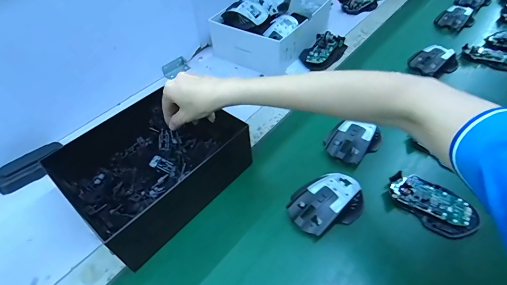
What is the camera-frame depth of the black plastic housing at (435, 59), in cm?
60.7
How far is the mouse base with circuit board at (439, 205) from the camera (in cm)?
40.3
